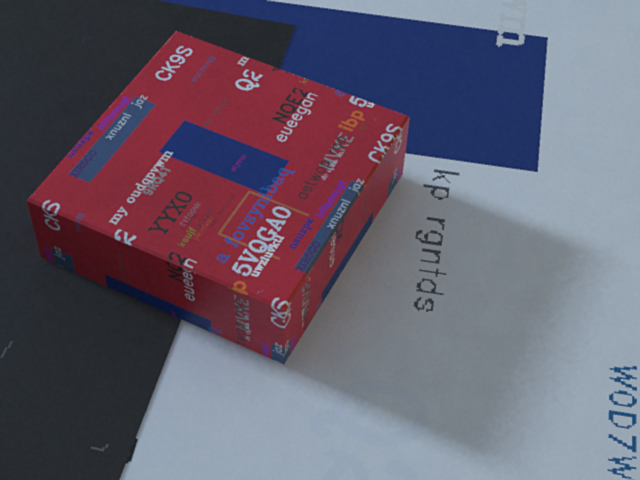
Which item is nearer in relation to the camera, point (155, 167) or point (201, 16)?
point (155, 167)

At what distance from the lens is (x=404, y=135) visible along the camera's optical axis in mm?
363

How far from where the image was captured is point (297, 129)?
1.163 ft

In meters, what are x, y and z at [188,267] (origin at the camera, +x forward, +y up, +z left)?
(0.321, -0.007, 0.036)

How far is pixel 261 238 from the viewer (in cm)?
32.8

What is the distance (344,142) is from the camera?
0.352 m

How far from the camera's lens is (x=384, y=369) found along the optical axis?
1.100ft

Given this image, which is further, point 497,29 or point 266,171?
point 497,29

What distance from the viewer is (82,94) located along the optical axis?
0.401m

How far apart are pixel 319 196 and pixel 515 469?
93 mm

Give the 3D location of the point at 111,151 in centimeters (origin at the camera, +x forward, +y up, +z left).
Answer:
(34.7, 2.6, 6.1)

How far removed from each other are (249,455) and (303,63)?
0.154m

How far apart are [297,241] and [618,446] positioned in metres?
0.103

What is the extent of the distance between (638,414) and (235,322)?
0.374ft

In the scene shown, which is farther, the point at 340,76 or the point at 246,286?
the point at 340,76

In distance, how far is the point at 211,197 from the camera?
0.337 meters

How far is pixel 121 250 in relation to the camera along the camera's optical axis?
0.330 m
